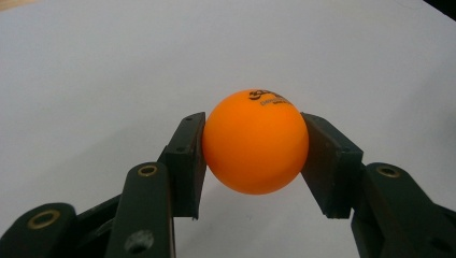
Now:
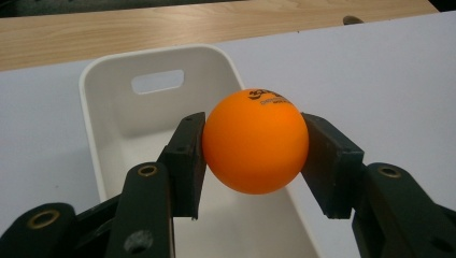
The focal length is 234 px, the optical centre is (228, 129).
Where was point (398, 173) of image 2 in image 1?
on the gripper
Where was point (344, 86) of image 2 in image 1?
[144, 63]
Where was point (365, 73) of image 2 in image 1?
[182, 33]
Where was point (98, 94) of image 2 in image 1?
out of view
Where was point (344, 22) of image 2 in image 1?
out of view
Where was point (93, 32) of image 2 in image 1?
out of view
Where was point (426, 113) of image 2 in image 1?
[283, 66]
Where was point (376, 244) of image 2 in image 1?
on the gripper
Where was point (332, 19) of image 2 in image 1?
out of view
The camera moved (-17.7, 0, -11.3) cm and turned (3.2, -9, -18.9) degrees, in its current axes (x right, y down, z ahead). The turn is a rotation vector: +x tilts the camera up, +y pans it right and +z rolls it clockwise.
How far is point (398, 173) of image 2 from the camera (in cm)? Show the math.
In image 1: it moves with the camera, so can't triangulate
Depth ≈ 6.5 cm
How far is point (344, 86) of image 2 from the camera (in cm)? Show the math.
In image 1: (144, 63)
Lens distortion: small
With the camera's turn undone = (144, 63) rotated by (-3.2, 9, 18.9) degrees = (206, 62)
Shift in x = 206 - 344 = -138 px
Pixels from centre = 206 - 228 = -22 px
Depth = (focal length × move right - pixels from centre × move ahead) / shift = (234 × (-17.7) - (-22) × (-11.3)) / (-138) = (-4141.8 - 248.6) / (-138) = -4390.4 / (-138) = 31.8 cm
